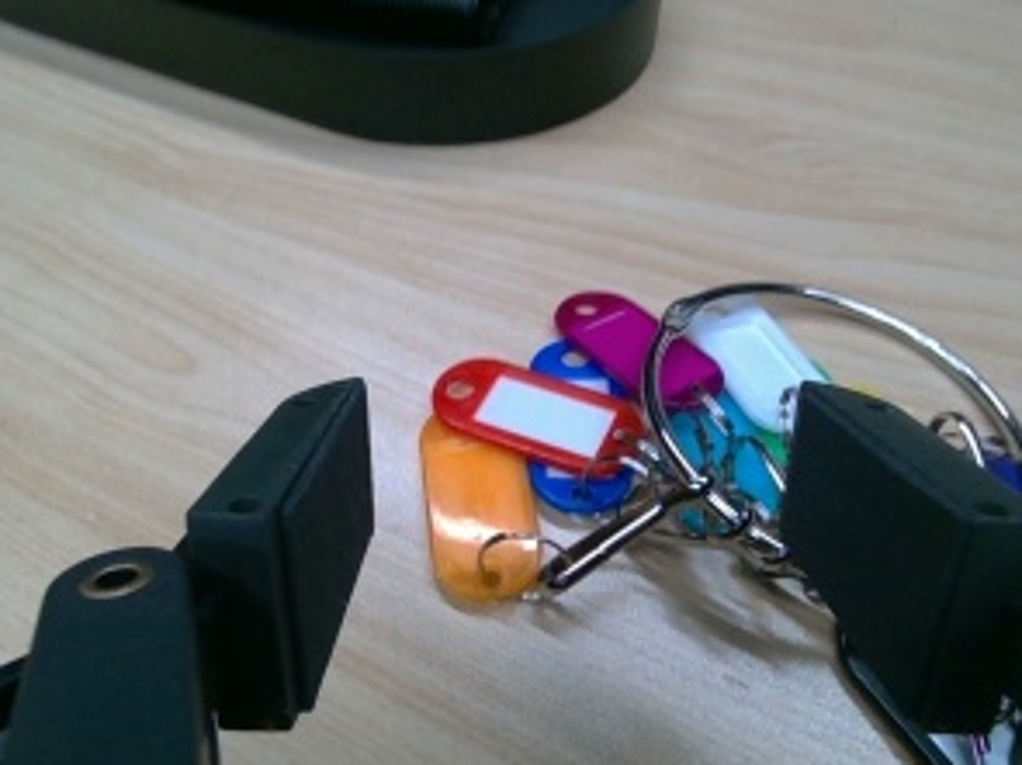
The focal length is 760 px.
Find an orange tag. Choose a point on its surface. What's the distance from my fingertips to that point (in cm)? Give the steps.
Where the fingertips would meet: pixel (578, 452), depth: about 11.2 cm
Orange tag: pixel (476, 479), depth: about 15.4 cm
Ahead = object depth - fingertip depth = 15.4 - 11.2 = 4.2 cm
Right of the fingertips: about -1.7 cm
Down from the fingertips: about 0.8 cm
Distance = sqrt(ahead^2 + right^2 + down^2) = sqrt(4.2^2 + (-1.7)^2 + 0.8^2) = 4.6 cm
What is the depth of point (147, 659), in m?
0.057
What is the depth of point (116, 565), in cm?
6.8
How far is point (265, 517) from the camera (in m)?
0.068
